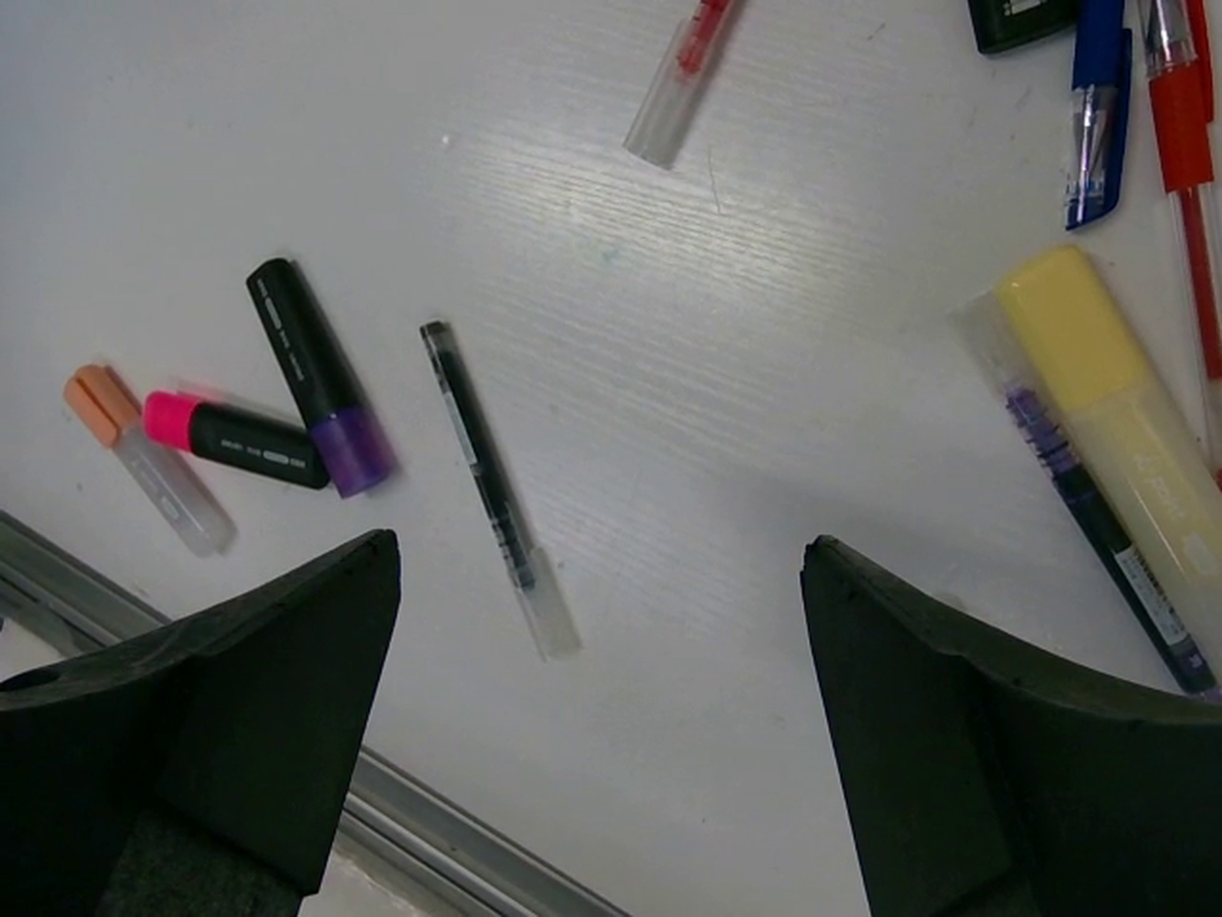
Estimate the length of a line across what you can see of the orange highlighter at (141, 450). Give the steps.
Real size ≈ 11.9 cm
Endpoints: (77, 371), (223, 550)
Size in pixels = √((223 - 77)² + (550 - 371)²) = 231 px
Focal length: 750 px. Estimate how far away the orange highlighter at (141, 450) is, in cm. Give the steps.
Distance from the camera = focal length · real size / size in pixels = 750 · 11.9 / 231 = 38.6 cm
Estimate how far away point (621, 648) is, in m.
0.292
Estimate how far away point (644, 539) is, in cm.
27.9
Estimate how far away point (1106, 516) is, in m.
0.210
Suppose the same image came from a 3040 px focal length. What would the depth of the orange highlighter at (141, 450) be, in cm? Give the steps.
Distance from the camera = focal length · real size / size in pixels = 3040 · 11.9 / 231 = 156.6 cm
